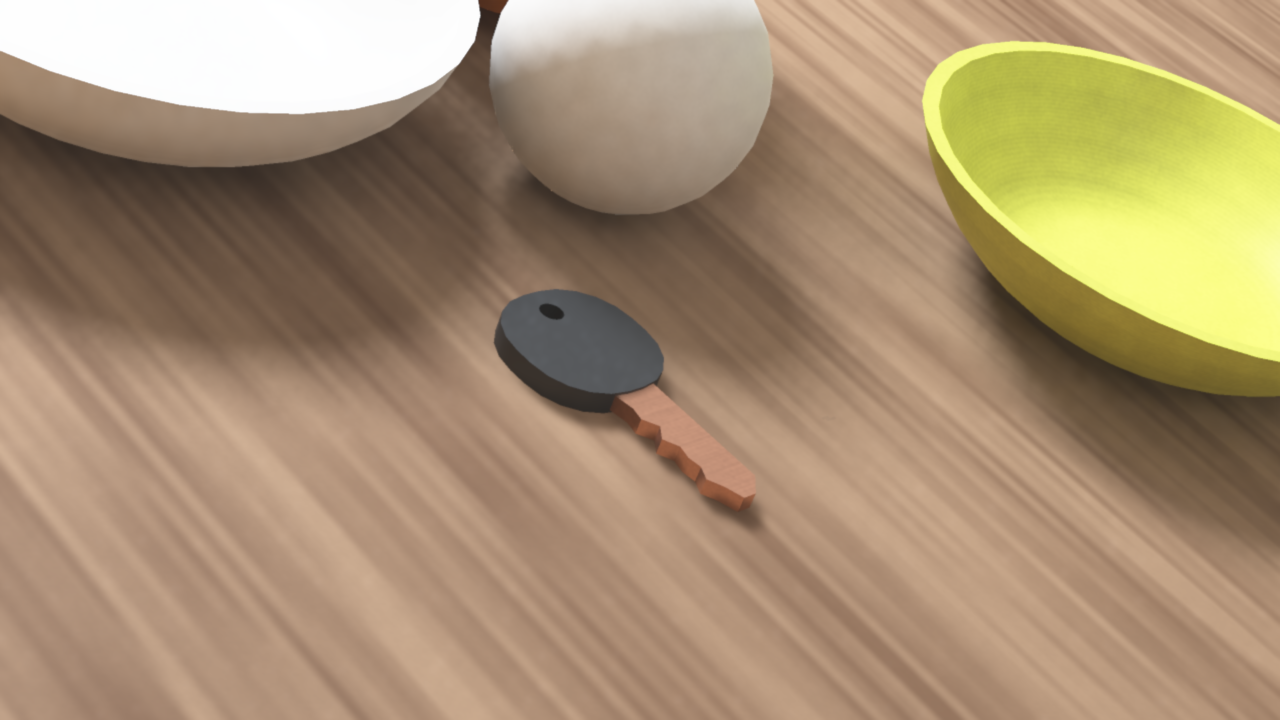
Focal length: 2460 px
The estimated depth of the key @ column 615, row 377 from the camera is 364 mm.
Out of the spot at column 231, row 69 and the spot at column 969, row 24, closest to the camera is the spot at column 231, row 69.
The camera is separated from the bowl @ column 1118, row 207 by 462 mm.
Taking depth into account, the bowl @ column 1118, row 207 and the spot at column 1169, row 270 are 19 mm apart.
The spot at column 1149, row 293 appears at a camera distance of 440 mm.
In this image, the depth of the spot at column 53, row 115 is roughly 347 mm.
Relative to the camera, the spot at column 1169, row 270 sits at a depth of 449 mm.
From the lens, the spot at column 487, row 10 is about 453 mm away.
